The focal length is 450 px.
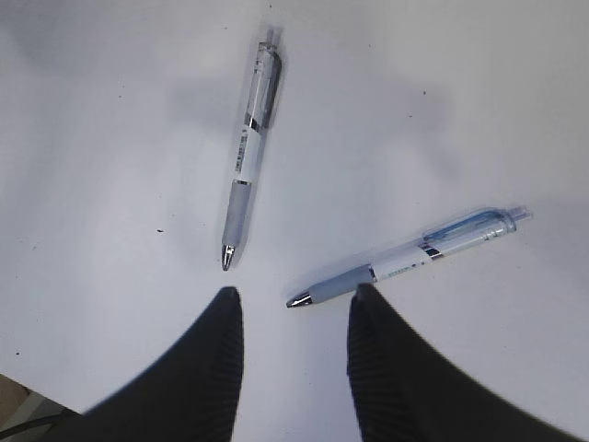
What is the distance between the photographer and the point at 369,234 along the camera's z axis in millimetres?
272

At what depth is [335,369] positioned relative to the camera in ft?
0.91

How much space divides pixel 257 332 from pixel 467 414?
0.23 meters

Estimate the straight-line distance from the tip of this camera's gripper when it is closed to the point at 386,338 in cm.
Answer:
3.8

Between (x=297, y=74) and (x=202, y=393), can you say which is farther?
(x=297, y=74)

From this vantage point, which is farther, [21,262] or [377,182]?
[21,262]

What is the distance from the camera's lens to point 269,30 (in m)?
0.28

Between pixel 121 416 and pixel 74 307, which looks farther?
pixel 74 307

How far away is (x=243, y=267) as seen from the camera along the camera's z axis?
0.28 meters

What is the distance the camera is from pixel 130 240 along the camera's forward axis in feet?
0.95

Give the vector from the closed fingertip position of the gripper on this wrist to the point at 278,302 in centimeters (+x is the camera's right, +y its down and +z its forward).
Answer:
(-1.0, 3.6, 15.9)

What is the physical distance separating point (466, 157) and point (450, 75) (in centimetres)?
4.9

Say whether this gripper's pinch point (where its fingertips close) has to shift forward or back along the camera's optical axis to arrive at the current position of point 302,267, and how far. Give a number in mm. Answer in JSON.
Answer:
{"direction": "forward", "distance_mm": 157}

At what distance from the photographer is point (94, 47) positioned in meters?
0.29

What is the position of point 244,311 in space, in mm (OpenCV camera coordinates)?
(-32, 68, 283)

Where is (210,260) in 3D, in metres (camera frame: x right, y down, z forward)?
(-0.054, 0.036, 0.285)

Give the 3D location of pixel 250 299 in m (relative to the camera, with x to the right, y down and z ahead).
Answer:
(-0.028, 0.060, 0.282)

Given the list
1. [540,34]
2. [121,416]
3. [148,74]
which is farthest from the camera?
[148,74]

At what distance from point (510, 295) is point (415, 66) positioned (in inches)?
5.68

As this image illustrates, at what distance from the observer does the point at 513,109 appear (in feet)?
0.86

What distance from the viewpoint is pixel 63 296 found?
0.977ft

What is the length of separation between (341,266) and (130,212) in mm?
139

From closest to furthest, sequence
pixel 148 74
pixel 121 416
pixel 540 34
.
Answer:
pixel 121 416, pixel 540 34, pixel 148 74

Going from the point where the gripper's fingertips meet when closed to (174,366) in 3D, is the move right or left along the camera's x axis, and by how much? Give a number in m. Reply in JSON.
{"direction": "left", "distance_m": 0.020}

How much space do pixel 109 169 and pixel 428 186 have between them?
20.0cm

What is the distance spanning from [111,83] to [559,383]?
12.79 inches

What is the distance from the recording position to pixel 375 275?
0.862ft
